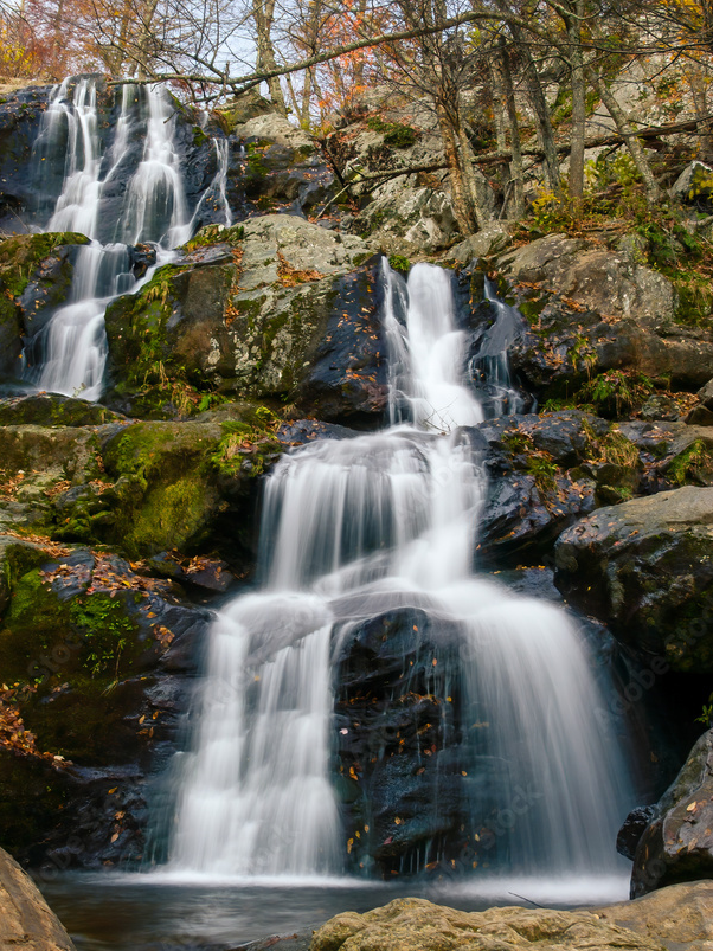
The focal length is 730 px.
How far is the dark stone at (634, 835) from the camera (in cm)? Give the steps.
Endpoints: (654, 803), (628, 858)
Real size ~ 41.5 cm
Size in the image = sqrt((654 - 628)**2 + (858 - 803)**2) = 61 px
Distance from the camera = focal length * real size / size in the image = 730 * 41.5 / 61 = 496.6 cm
